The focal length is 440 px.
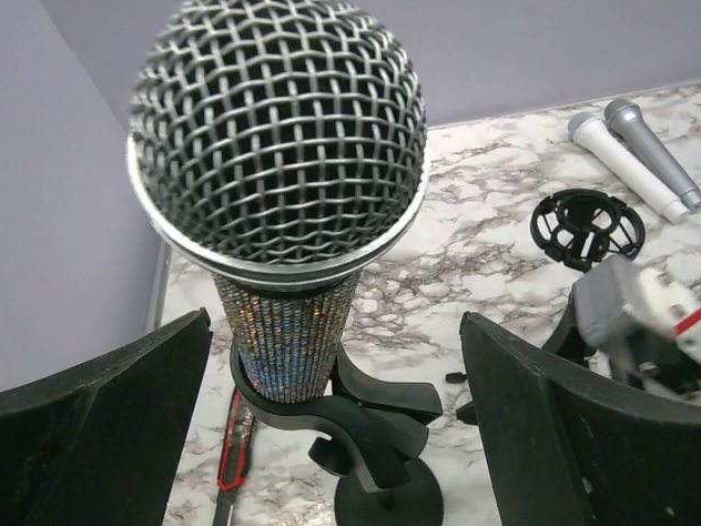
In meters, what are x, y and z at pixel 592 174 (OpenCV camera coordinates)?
(0.381, -0.139, 0.677)

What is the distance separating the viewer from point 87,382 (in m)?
0.085

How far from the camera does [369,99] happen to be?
7.6 cm

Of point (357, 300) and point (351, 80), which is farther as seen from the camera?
point (357, 300)

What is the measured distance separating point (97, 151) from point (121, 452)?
0.654 metres

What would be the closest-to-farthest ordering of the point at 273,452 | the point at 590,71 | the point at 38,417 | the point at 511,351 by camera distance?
the point at 38,417 → the point at 511,351 → the point at 273,452 → the point at 590,71

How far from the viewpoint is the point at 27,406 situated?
71mm

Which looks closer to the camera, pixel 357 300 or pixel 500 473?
pixel 500 473

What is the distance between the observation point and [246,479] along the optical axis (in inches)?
18.51

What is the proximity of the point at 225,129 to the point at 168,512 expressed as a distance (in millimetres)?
515

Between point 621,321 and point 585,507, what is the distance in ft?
0.376

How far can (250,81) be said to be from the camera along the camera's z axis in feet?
0.235

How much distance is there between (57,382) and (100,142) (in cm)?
66.8

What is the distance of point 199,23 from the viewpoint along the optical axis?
0.073 m

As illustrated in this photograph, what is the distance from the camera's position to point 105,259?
1.944ft

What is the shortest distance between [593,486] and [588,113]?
30.48 inches

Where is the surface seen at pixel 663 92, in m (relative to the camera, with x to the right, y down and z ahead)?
(0.567, -0.308, 0.777)

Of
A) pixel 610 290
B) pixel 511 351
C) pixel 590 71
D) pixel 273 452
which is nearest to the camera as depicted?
pixel 511 351

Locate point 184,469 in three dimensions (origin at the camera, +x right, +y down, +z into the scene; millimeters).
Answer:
(-187, 233, 484)

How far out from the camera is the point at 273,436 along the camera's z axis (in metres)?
0.495

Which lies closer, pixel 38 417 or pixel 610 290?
pixel 38 417

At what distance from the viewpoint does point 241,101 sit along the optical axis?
0.237 ft
